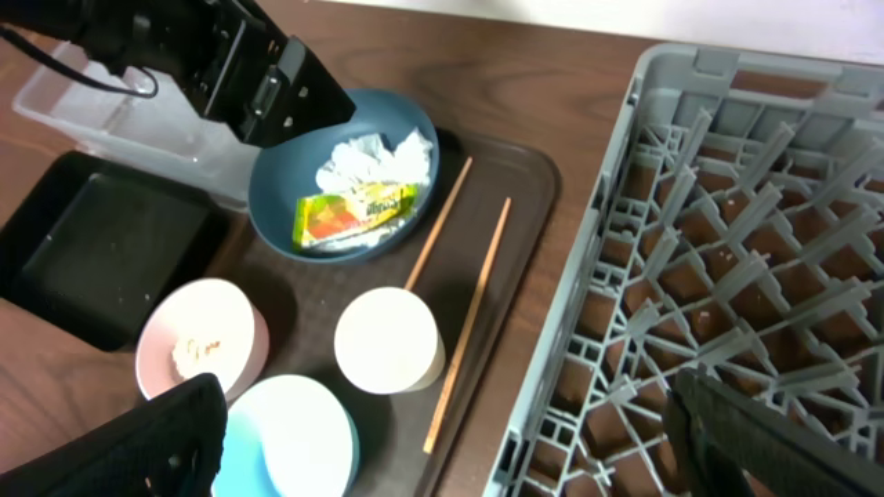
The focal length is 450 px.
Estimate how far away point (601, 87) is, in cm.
47.4
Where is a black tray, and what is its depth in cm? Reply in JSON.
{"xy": [283, 283], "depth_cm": 45.9}
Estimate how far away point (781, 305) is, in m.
0.339
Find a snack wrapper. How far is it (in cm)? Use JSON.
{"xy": [336, 216], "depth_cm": 43.6}
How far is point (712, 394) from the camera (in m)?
0.081
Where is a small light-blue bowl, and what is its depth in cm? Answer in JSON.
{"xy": [388, 115], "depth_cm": 47.9}
